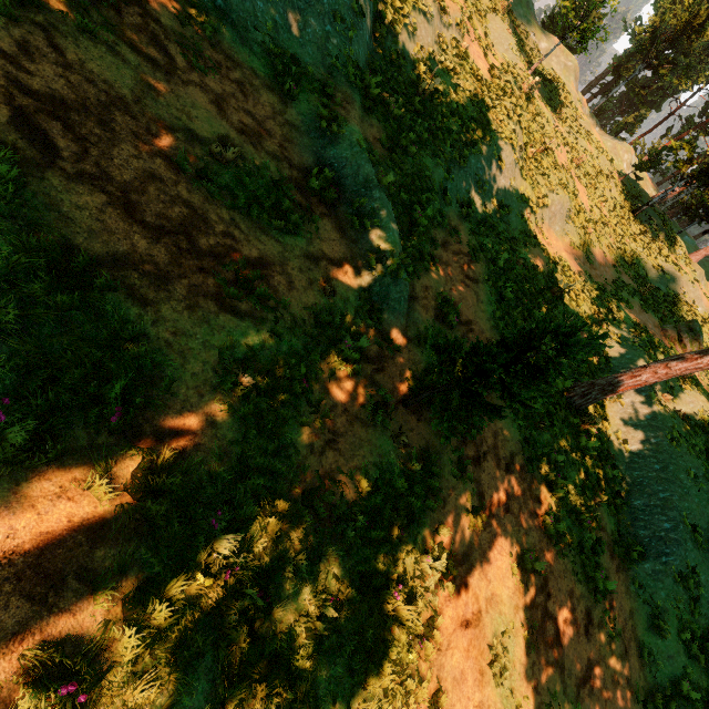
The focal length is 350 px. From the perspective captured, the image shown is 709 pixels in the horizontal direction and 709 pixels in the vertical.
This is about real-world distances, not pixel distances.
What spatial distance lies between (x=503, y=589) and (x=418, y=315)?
6.28m

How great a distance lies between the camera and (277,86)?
7703mm

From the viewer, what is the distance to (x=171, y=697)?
126 inches

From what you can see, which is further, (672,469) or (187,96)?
(672,469)

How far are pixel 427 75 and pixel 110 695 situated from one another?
16.4 metres

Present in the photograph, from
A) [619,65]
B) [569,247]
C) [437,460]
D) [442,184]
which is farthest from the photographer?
[619,65]

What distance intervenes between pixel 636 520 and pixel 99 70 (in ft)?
55.9

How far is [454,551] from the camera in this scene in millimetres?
6770

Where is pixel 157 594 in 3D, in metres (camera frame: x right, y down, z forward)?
(-1.91, 2.33, 3.44)

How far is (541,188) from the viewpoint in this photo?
16.1 m

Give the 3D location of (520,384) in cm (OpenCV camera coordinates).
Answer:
(257, 47, 550)

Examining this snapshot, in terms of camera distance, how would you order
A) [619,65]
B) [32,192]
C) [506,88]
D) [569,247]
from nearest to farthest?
[32,192]
[506,88]
[569,247]
[619,65]

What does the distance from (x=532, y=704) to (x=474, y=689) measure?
1793mm

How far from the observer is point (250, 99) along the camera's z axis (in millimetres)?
7078

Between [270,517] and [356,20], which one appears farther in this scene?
[356,20]

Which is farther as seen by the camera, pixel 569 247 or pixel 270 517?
pixel 569 247

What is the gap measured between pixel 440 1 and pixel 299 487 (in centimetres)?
1689

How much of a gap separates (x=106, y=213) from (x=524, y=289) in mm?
12500

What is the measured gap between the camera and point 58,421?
3.37 meters

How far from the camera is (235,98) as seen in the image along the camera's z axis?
6719mm

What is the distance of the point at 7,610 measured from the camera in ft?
8.79

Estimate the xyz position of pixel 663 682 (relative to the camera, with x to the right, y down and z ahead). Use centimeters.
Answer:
(815, 867, 936)

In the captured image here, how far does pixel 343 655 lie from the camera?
4.63 m
